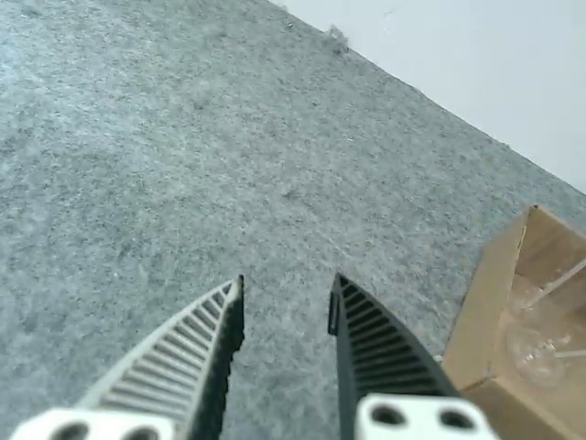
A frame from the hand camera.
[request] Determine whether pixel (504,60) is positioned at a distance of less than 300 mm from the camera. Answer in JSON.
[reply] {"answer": false}
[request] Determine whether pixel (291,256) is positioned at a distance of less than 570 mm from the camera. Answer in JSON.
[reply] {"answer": true}
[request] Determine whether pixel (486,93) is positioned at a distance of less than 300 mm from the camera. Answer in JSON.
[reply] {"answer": false}
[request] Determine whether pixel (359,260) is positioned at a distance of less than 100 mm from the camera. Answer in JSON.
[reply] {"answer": false}
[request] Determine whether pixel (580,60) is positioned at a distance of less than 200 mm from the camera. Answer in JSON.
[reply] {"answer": false}
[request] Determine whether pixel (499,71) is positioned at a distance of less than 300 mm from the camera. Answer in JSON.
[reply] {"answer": false}
